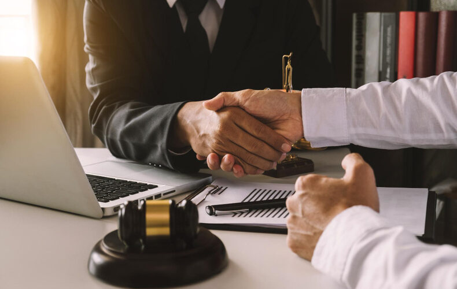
Operator: Between the white shirt cuff at pixel (343, 239) and the laptop keyboard at pixel (115, 188), which is nearer the lens?
1) the white shirt cuff
2) the laptop keyboard
Robot: 1) the white shirt cuff
Operator: Between the round wooden base at pixel (157, 262) and the white paper document at pixel (275, 218), which is nearer the lens?
1) the white paper document
2) the round wooden base
Robot: 2) the round wooden base
Operator: Between the black pen at pixel (244, 206) and the spot at (93, 21), which is nearer the lens?
1) the spot at (93, 21)
2) the black pen at pixel (244, 206)
Robot: 2) the black pen at pixel (244, 206)
Operator: Between the spot at (192, 1) and the spot at (37, 237), which is nearer the lens?
1) the spot at (37, 237)
2) the spot at (192, 1)
Robot: 1) the spot at (37, 237)
